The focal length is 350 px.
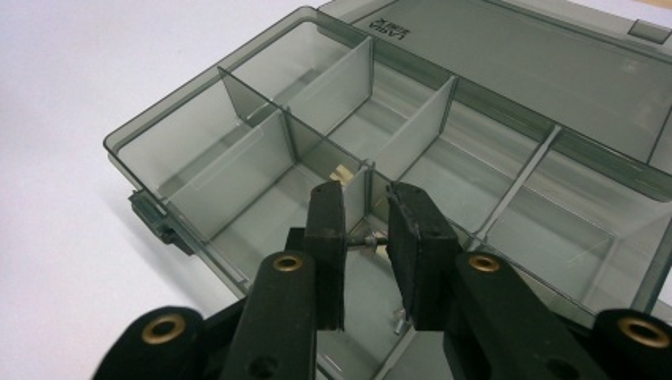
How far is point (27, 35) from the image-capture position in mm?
267

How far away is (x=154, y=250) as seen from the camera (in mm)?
165

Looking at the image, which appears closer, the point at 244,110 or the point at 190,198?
the point at 190,198

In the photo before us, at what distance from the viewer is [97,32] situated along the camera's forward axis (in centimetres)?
26.5

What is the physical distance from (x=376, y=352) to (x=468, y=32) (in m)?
0.209

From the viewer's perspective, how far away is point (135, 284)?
15.7cm

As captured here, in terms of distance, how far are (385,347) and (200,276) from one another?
8.7cm

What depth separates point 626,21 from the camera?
0.724 ft

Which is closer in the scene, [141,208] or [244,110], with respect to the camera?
[141,208]

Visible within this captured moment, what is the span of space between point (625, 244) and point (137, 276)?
0.717ft

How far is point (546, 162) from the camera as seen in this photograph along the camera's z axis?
17.6 cm

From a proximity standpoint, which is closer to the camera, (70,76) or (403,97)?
(403,97)

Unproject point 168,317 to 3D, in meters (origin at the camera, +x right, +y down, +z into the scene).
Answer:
(-0.029, 0.022, 0.059)

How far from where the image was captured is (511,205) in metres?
0.164

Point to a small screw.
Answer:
(370, 239)

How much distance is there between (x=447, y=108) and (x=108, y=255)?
7.06 inches

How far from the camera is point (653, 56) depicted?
20.5 centimetres

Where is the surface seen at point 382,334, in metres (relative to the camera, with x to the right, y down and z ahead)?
(0.019, 0.059, 0.139)
